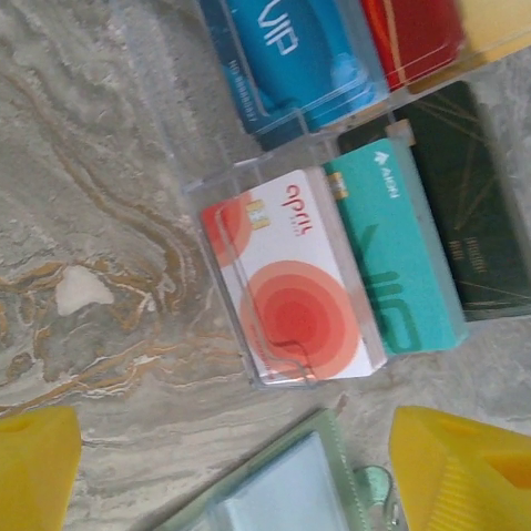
> In a left-to-right scan of the image, is the teal card near <374, 180> met after or before the midpoint? Format: JSON
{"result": "after"}
> Suppose the red card near <418, 33> was the goal and the gripper had been traveling to the left as the camera sees it. Has it overshot or stopped short? Format: JSON
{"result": "overshot"}
